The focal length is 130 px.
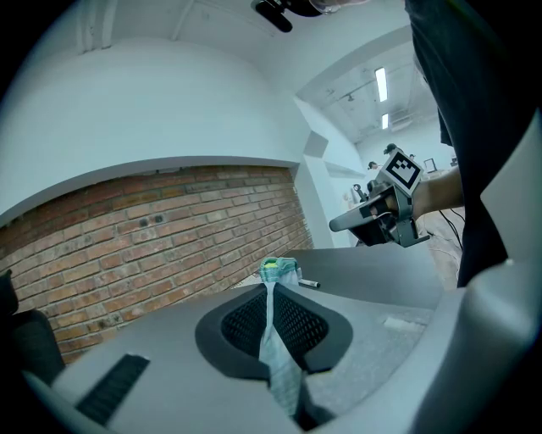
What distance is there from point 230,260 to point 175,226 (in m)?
0.33

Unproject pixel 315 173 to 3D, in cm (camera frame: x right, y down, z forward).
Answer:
(40.7, -41.2, 109.2)

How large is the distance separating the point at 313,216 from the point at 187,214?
3.195 ft

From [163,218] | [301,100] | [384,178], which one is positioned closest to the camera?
[384,178]

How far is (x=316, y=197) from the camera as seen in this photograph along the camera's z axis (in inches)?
41.86

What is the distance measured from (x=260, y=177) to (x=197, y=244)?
0.62 metres

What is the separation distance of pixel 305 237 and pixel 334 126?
10.113 ft

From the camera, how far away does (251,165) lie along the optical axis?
890mm

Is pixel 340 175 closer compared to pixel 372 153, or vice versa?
pixel 340 175

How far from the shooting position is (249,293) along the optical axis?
8.9cm

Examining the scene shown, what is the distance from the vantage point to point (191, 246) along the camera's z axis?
55.6cm

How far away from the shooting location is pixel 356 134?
3.44 m

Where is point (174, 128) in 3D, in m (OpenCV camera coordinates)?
(-0.457, -0.433, 0.454)

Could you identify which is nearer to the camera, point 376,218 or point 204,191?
point 376,218

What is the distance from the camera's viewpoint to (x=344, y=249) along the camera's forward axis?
63.9 centimetres

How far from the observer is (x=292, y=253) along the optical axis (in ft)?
2.82

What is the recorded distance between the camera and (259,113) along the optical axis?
2.841ft

